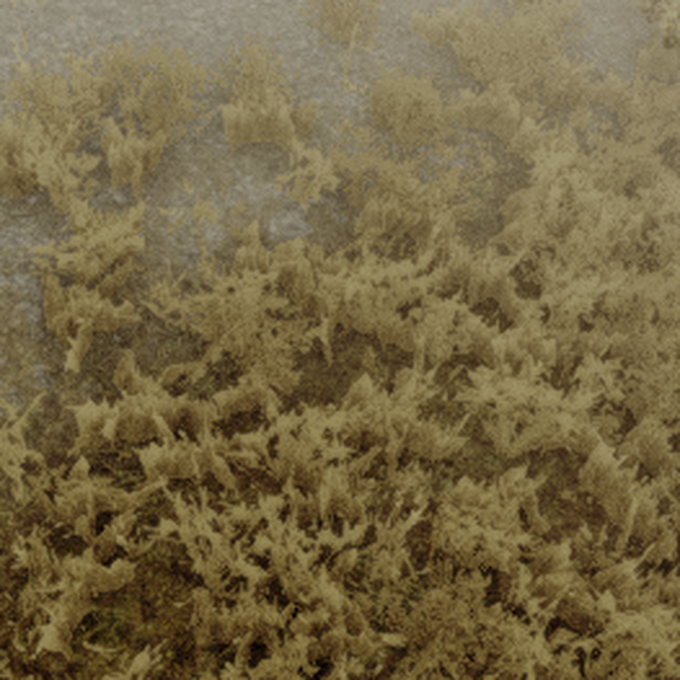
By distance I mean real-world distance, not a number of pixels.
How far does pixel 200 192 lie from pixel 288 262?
0.89 meters

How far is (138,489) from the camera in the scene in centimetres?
411

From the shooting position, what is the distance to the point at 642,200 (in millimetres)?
5370

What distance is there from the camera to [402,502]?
4048 millimetres

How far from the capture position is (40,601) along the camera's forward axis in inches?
149

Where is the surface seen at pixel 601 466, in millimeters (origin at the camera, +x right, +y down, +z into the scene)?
(1392, 661, 4272)

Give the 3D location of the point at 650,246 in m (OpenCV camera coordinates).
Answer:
(2.28, -0.68, 5.73)

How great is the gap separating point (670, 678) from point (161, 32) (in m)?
5.34

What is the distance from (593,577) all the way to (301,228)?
8.68ft

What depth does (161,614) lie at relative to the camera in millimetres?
3843

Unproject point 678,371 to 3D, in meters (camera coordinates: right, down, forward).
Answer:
(1.83, 0.17, 4.25)

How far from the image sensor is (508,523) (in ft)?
12.6

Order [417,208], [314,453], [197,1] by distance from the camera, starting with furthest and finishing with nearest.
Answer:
1. [197,1]
2. [417,208]
3. [314,453]

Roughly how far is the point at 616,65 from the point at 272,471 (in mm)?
4922

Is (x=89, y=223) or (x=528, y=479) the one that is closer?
(x=528, y=479)

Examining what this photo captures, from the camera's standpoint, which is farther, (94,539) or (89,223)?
(89,223)

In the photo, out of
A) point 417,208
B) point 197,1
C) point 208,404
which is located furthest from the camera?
point 197,1

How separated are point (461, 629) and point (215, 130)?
3.57 m

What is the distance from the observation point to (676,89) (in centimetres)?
597

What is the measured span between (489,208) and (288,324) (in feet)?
6.75

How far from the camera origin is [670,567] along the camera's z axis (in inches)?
165

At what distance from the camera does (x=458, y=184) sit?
5.23 metres

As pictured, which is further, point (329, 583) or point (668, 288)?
point (668, 288)
